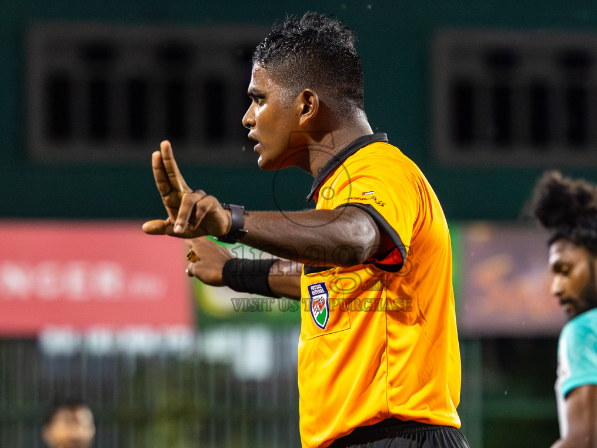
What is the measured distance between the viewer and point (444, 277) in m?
5.99

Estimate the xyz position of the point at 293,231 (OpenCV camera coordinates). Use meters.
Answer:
(-0.01, 0.02, 5.28)

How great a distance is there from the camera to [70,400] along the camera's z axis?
704 inches

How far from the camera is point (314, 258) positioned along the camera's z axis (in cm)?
536

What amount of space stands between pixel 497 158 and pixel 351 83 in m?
24.0

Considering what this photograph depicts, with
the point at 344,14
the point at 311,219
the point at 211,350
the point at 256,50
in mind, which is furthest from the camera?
the point at 344,14

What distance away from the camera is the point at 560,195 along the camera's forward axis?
9389 mm

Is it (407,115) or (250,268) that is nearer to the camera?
(250,268)

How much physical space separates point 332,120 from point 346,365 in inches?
27.4

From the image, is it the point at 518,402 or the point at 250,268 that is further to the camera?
the point at 518,402

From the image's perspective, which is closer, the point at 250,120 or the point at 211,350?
the point at 250,120

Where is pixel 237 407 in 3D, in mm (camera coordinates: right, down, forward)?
(-661, 2002, 25791)

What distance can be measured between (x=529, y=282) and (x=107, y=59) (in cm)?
687

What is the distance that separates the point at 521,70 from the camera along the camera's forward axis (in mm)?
31080

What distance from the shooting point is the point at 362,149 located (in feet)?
19.5

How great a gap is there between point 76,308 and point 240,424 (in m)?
2.19

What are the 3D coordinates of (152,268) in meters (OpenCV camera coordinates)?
(-1.61, 0.49, 26.05)

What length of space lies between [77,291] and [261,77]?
64.9ft

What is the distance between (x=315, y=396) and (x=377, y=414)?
0.24m

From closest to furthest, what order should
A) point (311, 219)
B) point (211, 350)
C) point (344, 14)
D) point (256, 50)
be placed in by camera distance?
point (311, 219), point (256, 50), point (211, 350), point (344, 14)

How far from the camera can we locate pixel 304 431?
19.6 feet

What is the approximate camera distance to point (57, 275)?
2589cm

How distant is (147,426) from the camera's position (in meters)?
25.5
